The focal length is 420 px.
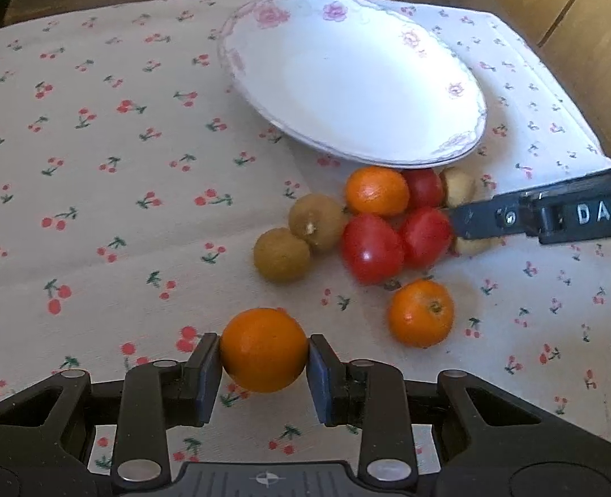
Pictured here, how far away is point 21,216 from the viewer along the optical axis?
0.181 metres

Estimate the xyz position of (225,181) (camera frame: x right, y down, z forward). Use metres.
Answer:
(-0.043, -0.036, 0.224)

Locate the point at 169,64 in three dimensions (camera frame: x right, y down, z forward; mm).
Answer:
(-92, -127, 263)

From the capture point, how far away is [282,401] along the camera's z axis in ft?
0.580

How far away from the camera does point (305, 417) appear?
17.6 centimetres

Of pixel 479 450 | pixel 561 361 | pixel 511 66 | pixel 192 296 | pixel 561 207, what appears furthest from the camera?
pixel 511 66

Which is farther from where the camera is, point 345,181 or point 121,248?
point 345,181

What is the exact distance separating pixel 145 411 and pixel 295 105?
0.711 ft

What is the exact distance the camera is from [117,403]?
0.089 metres

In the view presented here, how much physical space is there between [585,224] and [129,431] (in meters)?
0.157

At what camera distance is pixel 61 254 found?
0.178 m

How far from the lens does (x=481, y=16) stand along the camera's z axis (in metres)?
0.402

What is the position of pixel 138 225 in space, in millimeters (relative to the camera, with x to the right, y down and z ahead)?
(-82, -11, 197)

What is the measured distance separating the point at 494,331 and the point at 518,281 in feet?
0.140

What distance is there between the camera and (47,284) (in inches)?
6.66

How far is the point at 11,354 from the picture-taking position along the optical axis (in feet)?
0.488

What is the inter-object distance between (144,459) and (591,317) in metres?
0.296

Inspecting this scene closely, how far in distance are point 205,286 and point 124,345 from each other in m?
0.047

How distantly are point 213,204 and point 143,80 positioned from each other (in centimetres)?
11.3

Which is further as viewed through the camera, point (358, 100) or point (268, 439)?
point (358, 100)

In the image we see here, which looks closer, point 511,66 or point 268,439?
point 268,439

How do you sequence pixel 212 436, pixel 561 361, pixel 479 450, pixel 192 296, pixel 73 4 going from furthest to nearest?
pixel 73 4, pixel 561 361, pixel 192 296, pixel 212 436, pixel 479 450

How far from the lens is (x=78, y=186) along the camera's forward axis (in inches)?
7.82
